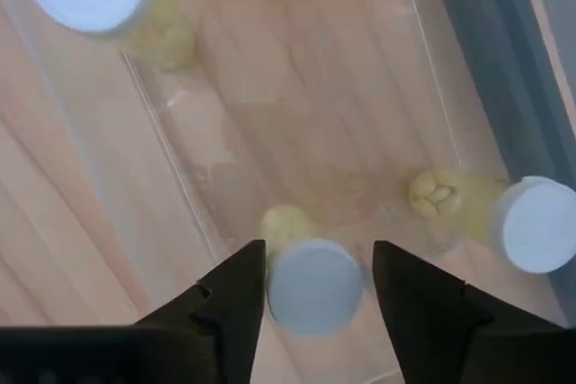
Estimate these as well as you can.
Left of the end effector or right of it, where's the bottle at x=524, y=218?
Right
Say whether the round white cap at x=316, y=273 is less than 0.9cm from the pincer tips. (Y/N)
N
